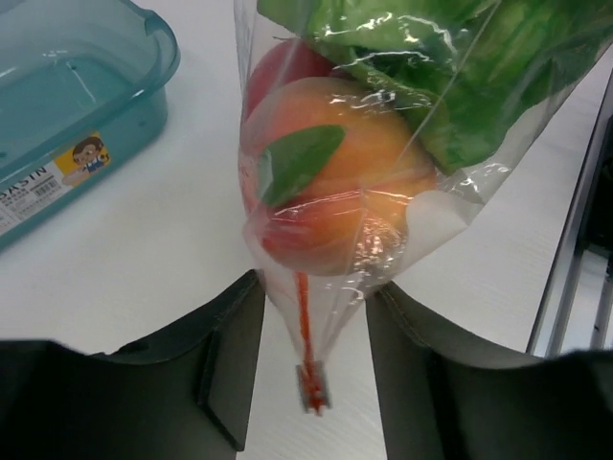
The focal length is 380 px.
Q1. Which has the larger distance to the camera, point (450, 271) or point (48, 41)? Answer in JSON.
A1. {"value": "point (48, 41)"}

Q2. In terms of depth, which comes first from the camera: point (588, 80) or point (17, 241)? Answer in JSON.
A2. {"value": "point (17, 241)"}

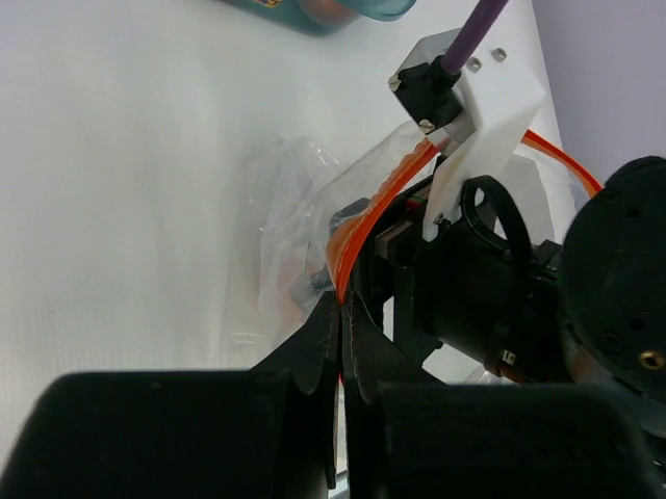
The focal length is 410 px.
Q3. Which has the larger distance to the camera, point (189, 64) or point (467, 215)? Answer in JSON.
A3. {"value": "point (189, 64)"}

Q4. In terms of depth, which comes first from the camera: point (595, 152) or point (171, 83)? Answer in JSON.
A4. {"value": "point (171, 83)"}

